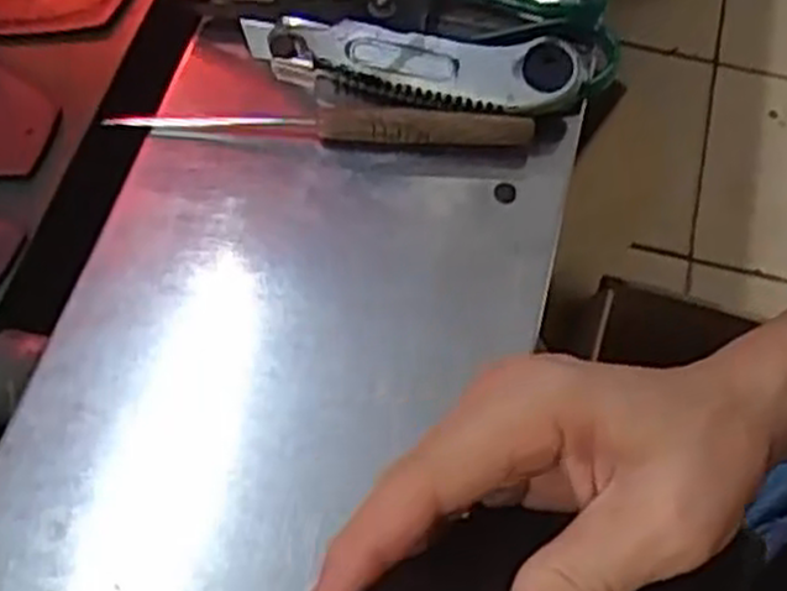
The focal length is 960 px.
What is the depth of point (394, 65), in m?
0.445
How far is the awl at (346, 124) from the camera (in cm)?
44.5
